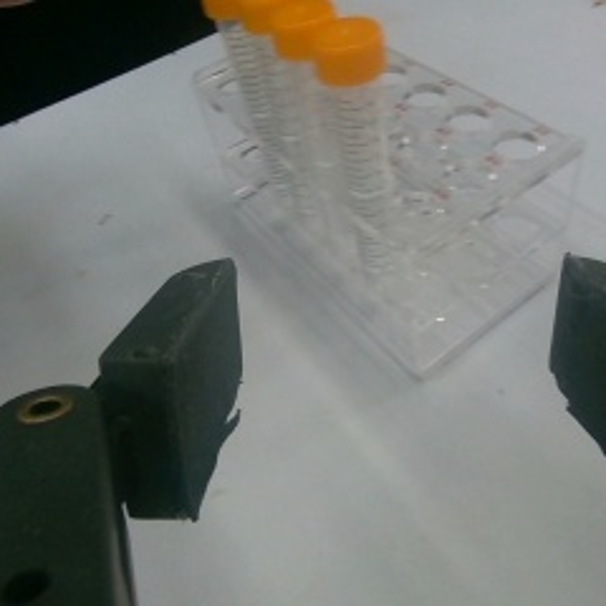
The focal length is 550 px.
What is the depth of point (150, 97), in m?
0.38
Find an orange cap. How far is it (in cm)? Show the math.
Location: (349, 41)
Opposite edges: (314, 51), (385, 51)
Size in the image = 385 - 314 = 71 px
Actual size ~ 1.9 cm
Distance = focal length * actual size / size in the image = 550 * 1.9 / 71 = 14.7 cm
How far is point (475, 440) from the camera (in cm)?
20.1
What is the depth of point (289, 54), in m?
0.16
